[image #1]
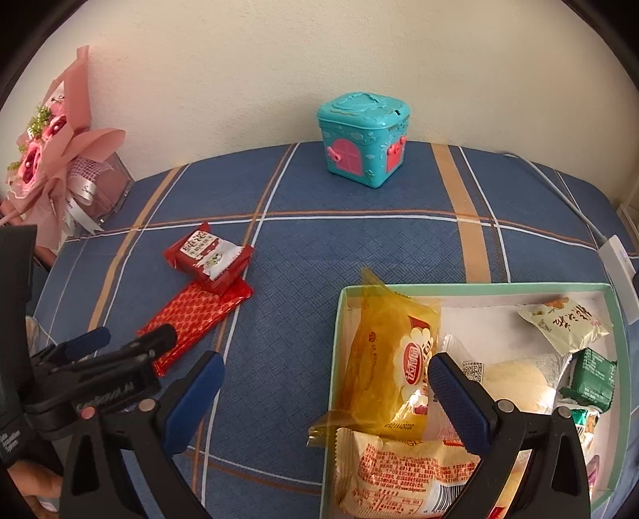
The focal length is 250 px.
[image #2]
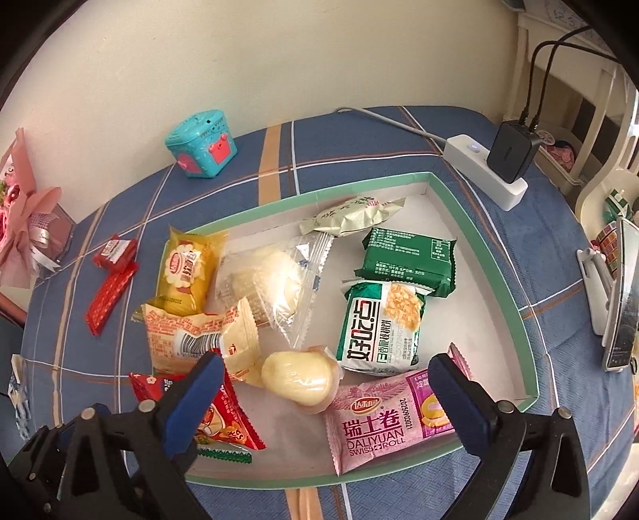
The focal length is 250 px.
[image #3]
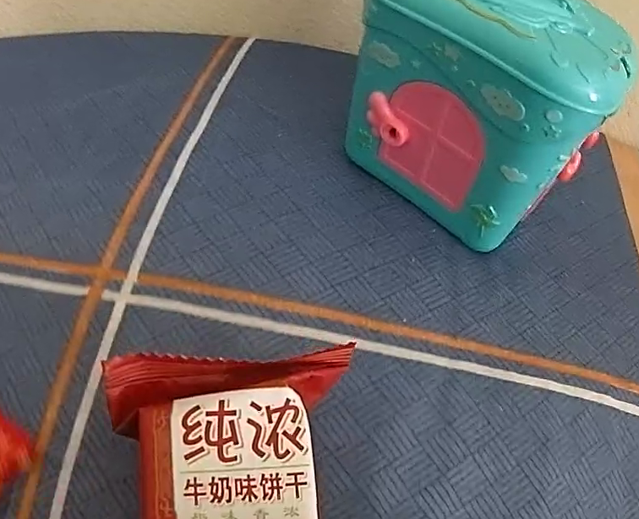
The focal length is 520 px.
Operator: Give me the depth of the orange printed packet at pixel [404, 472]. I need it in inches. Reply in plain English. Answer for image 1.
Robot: The depth of the orange printed packet at pixel [404, 472] is 3.2 in.
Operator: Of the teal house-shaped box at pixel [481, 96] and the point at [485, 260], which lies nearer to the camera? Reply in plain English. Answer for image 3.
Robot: In the comparison between the teal house-shaped box at pixel [481, 96] and the point at [485, 260], the closer to the camera is the teal house-shaped box at pixel [481, 96].
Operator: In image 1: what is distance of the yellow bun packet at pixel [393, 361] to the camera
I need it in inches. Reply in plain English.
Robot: The range from the camera to the yellow bun packet at pixel [393, 361] is 4.3 in.
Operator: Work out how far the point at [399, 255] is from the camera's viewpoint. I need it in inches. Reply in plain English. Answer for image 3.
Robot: From where the picture was taken, the point at [399, 255] is about 6.9 in away.
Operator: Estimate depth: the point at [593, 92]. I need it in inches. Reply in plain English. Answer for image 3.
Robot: From the lens, the point at [593, 92] is about 4.9 in away.
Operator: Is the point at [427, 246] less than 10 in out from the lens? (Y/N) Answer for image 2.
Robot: Y.
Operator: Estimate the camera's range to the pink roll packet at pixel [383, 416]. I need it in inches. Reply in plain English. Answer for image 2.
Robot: Relative to the camera, the pink roll packet at pixel [383, 416] sits at a depth of 4.9 in.
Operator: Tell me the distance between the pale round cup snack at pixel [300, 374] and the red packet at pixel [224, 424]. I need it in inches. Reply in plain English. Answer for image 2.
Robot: Going straight from the pale round cup snack at pixel [300, 374] to the red packet at pixel [224, 424] covers 2.3 in.
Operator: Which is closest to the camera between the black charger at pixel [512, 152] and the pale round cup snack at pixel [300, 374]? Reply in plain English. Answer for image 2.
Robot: Between the black charger at pixel [512, 152] and the pale round cup snack at pixel [300, 374], the one closer to the camera is the pale round cup snack.
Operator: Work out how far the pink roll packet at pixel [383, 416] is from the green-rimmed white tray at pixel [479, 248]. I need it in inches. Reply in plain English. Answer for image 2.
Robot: Measured in 3D, the distance from the pink roll packet at pixel [383, 416] to the green-rimmed white tray at pixel [479, 248] is 6.1 in.
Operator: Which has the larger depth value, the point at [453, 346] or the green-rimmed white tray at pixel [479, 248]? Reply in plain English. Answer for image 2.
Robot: As for the point at [453, 346] and the green-rimmed white tray at pixel [479, 248], the farther away is the green-rimmed white tray at pixel [479, 248].
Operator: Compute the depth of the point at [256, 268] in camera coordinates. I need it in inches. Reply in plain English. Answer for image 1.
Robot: The camera sees the point at [256, 268] at a depth of 8.4 in.
